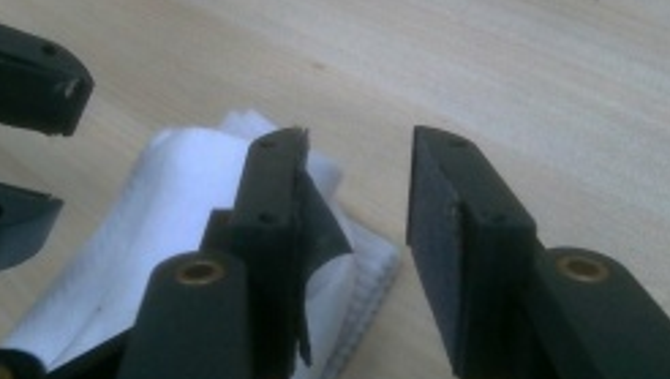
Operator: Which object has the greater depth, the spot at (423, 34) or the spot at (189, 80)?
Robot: The spot at (189, 80).
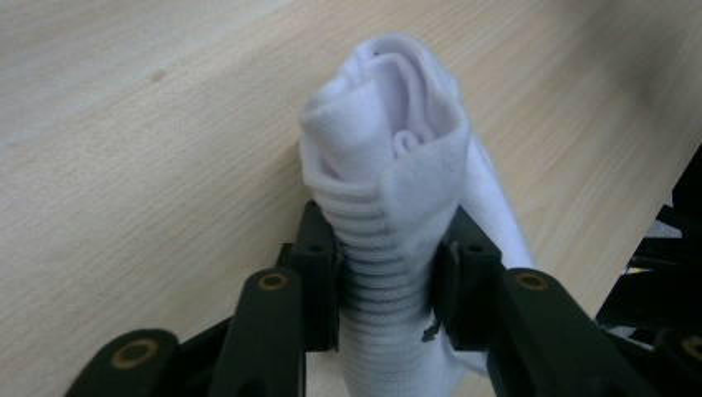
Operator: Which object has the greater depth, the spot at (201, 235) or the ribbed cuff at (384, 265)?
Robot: The spot at (201, 235).
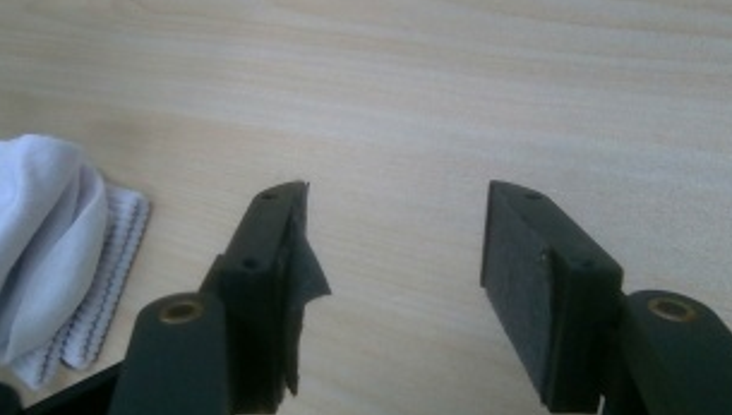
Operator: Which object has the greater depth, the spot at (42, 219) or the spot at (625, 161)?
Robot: The spot at (42, 219).
